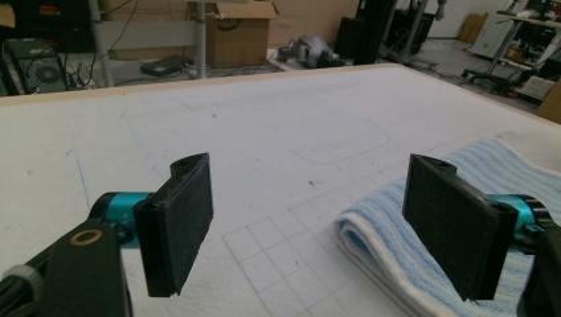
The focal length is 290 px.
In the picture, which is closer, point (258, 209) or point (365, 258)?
point (365, 258)

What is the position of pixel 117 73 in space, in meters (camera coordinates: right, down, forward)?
(-1.127, -0.589, 1.965)

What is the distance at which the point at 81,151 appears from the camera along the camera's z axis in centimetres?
25.7

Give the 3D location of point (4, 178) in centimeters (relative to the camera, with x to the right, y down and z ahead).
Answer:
(-21.0, 1.6, 21.7)

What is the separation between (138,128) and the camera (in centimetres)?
30.0

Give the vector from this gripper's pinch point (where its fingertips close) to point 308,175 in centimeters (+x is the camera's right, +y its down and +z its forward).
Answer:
(1.7, 0.8, 16.1)

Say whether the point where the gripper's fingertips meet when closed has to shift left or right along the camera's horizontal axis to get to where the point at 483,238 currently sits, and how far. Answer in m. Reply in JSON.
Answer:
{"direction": "right", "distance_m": 0.038}

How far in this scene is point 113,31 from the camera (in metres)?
1.583

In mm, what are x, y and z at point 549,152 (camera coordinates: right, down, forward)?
(376, -8, 399)

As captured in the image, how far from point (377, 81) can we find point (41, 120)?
52.4 centimetres

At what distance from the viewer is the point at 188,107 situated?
35.6 cm

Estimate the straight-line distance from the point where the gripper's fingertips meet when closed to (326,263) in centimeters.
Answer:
10.5

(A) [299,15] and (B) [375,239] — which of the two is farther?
(A) [299,15]

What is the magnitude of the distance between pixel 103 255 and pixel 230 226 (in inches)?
6.26

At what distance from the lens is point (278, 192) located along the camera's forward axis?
0.814ft

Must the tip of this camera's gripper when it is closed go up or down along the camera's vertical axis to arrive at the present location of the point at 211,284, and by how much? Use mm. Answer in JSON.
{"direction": "down", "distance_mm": 68}

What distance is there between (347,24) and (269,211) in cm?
284.5

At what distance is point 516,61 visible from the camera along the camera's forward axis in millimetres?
3404

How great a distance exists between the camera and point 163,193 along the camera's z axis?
68mm

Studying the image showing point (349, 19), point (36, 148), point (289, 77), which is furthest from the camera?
point (349, 19)

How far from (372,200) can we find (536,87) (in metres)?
3.534

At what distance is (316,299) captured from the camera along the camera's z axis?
17.2 cm

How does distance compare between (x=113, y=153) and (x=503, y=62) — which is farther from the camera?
(x=503, y=62)

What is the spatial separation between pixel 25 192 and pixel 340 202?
243mm

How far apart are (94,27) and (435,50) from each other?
4089mm

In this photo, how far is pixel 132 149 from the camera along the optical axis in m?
0.269

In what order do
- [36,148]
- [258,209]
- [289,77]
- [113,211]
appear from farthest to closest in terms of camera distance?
[289,77], [36,148], [258,209], [113,211]
